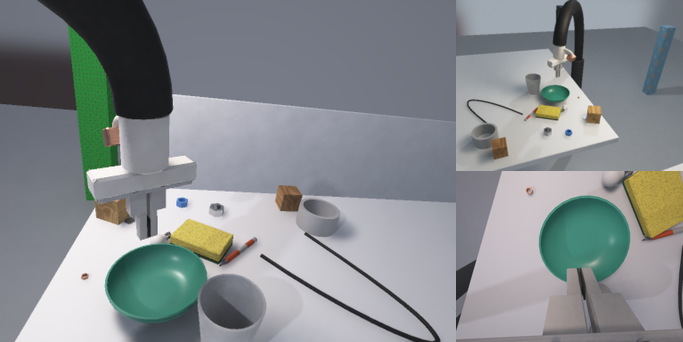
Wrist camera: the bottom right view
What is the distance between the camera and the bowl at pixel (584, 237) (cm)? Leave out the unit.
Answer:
22.6
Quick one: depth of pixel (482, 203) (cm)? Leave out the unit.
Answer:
103.0
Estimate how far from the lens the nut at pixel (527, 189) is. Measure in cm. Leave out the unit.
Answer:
19.5
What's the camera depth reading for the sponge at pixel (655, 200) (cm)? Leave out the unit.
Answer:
18.7
